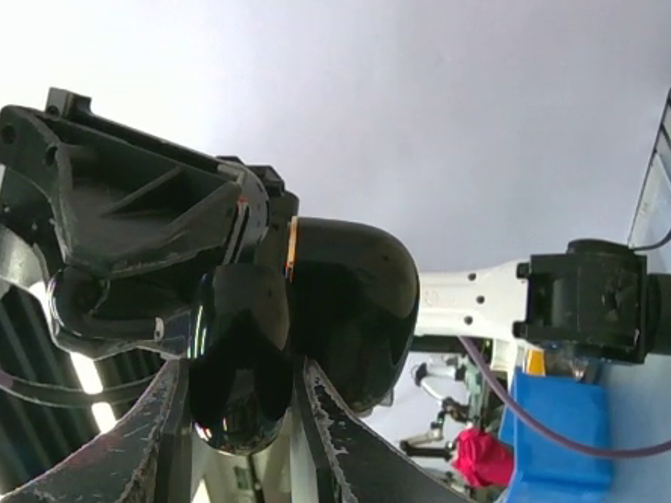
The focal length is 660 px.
As seen in the photo, which lies farther from the camera: point (111, 213) or the glossy black charging case at (349, 308)? Reply in plain English. -> My answer is point (111, 213).
Is point (244, 212) further back in the scene than point (6, 419)? (Y/N) -> N
Which sits in front relative to the camera, point (135, 177) or point (346, 130)? Reply in plain English. -> Point (135, 177).
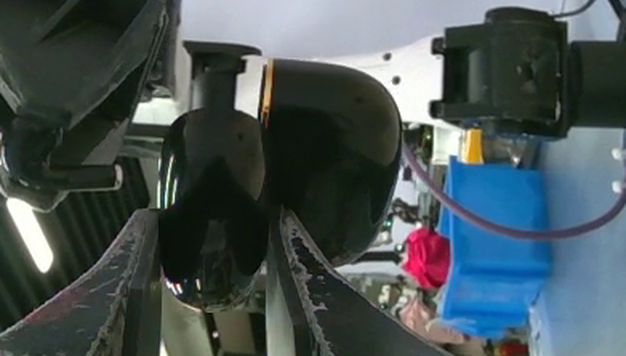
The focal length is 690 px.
As seen in the photo, which lies farther from the camera: point (596, 47) or the open charging case at (329, 156)? Reply in plain English. -> My answer is point (596, 47).
Is point (162, 239) further back in the scene than point (463, 185)? (Y/N) -> N
Which sits in front relative to the camera, point (495, 173) or point (74, 21)? Reply in plain English. -> Point (74, 21).
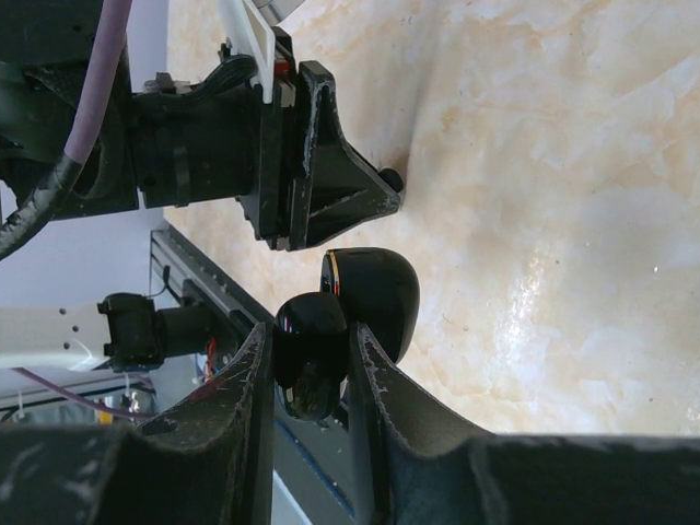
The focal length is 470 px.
As seen in the photo, which lies farther from the camera: the case at (377, 287) or point (185, 418)? Reply in plain English. -> My answer is the case at (377, 287).
Is point (207, 413) further back in the scene than point (327, 146)? (Y/N) -> N
Which sits in front relative to the camera, point (73, 107) or point (35, 396)? Reply in plain English. -> Point (73, 107).
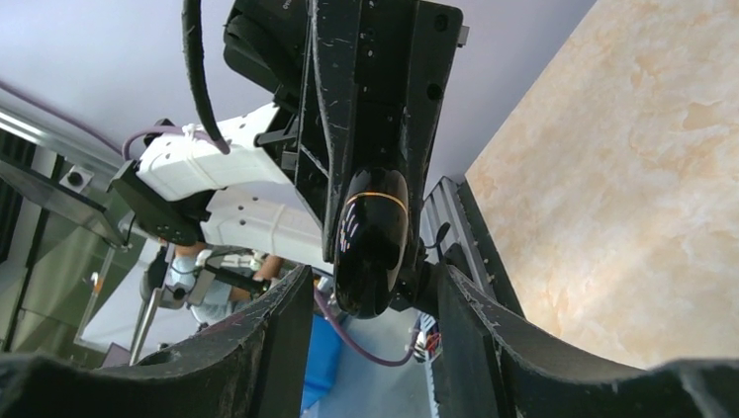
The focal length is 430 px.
As seen in the photo, which lies farther from the camera: the case at (369, 235) or point (667, 168)? Reply in plain English. -> My answer is point (667, 168).
Is point (655, 75) further back in the scene than point (20, 92)? (Y/N) -> N
Which sits in front relative to the camera, point (118, 86) or point (623, 167)? Reply in plain English. -> Point (623, 167).
